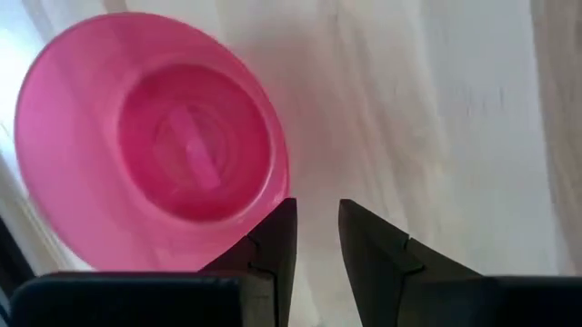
Please give the horizontal and the vertical move that line up the jaws with the pink-red bowl at (155, 136).
left by 83 millimeters and up by 17 millimeters

Give the along-axis distance from the fingertip plane to the pink-red bowl at (155, 136).
around 55 millimeters

